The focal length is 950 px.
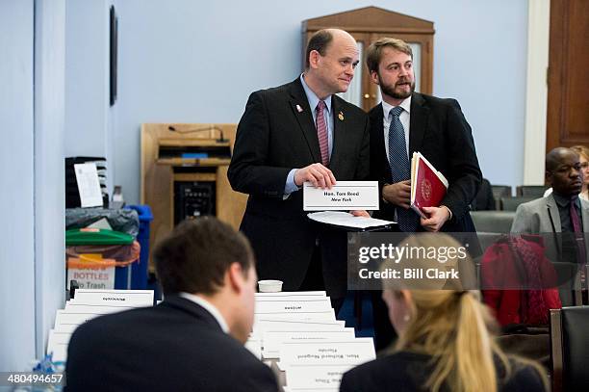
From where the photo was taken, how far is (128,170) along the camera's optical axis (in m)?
9.73

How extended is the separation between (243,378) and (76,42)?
6.46 metres

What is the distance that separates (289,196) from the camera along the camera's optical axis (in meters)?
3.75

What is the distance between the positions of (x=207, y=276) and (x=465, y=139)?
2.30m

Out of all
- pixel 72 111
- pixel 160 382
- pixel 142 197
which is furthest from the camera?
pixel 142 197

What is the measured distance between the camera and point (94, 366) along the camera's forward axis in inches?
69.6

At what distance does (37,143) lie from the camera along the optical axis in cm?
285

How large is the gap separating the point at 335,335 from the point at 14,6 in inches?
49.5

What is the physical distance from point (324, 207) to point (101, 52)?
4808mm

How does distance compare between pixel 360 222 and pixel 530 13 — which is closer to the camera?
pixel 360 222

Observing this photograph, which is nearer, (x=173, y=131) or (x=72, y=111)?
(x=72, y=111)

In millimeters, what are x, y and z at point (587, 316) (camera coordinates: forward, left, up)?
(3203, -992, -407)

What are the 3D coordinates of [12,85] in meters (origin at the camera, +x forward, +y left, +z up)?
(2.57, 0.76, 0.30)

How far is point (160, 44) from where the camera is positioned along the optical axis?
9.74m

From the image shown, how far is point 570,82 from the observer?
10.4m

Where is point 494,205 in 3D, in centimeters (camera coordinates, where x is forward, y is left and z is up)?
(861, -182, -9)

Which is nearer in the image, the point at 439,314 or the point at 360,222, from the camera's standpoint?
the point at 439,314

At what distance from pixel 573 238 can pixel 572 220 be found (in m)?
0.14

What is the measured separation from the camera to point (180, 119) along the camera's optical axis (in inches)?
387

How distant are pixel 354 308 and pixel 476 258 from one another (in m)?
3.02

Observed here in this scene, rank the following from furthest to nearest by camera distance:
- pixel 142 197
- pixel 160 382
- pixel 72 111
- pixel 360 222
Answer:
1. pixel 142 197
2. pixel 72 111
3. pixel 360 222
4. pixel 160 382

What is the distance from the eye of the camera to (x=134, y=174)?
9758 millimetres

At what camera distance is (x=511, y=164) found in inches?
414
